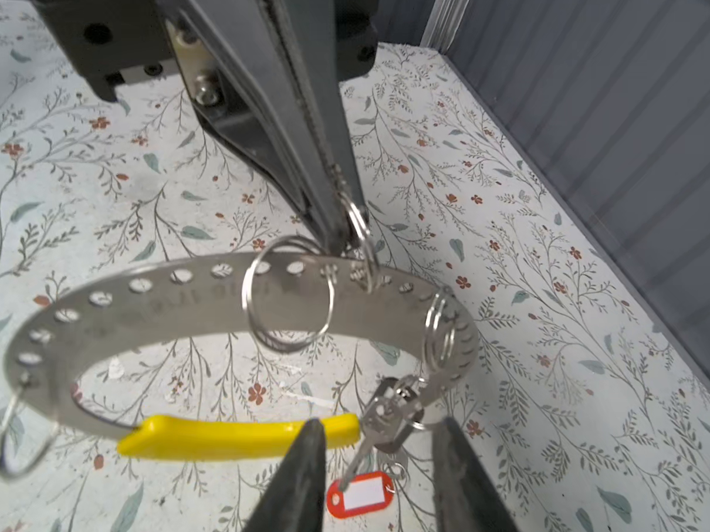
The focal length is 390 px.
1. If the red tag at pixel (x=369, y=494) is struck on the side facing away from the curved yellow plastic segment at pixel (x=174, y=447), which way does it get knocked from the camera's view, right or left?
left
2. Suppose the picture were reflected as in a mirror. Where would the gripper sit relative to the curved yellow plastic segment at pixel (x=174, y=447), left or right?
left
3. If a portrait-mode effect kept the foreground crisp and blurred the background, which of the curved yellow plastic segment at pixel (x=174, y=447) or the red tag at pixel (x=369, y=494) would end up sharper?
the curved yellow plastic segment
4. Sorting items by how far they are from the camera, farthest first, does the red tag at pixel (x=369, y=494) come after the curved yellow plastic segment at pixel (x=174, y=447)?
no
